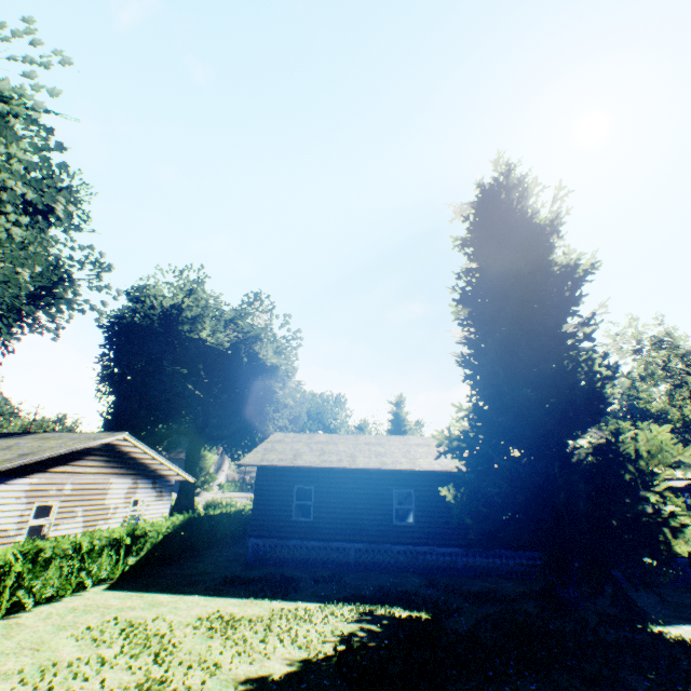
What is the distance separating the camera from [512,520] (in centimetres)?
1214

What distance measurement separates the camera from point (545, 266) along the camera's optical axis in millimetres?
15773

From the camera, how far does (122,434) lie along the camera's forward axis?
17641 millimetres

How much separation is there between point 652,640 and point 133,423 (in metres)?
39.0

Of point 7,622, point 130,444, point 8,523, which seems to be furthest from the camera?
point 130,444

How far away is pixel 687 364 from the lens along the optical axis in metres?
32.9

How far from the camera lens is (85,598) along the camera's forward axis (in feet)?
37.6

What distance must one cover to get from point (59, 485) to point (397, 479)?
50.4ft

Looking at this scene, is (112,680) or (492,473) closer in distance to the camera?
(112,680)

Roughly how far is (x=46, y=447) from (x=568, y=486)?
21.0 meters

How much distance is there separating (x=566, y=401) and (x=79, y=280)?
27.3m

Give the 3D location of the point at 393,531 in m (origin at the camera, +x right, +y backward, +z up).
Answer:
(2.32, -16.67, -8.99)

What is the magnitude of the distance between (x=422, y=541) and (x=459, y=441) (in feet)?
18.6

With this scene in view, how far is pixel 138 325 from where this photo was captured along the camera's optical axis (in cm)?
2631

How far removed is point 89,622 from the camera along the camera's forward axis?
9.69m

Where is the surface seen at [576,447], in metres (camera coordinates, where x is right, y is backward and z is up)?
(9.07, -13.60, -4.02)

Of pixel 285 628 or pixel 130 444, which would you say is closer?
pixel 285 628

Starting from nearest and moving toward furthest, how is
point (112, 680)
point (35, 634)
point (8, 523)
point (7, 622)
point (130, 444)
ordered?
point (112, 680), point (35, 634), point (7, 622), point (8, 523), point (130, 444)

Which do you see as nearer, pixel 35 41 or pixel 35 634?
pixel 35 634

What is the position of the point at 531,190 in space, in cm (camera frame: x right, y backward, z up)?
(887, -1645, 738)

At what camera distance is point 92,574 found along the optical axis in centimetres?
1233

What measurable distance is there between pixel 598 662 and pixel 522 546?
496 centimetres

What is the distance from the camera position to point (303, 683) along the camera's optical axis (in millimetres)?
7059
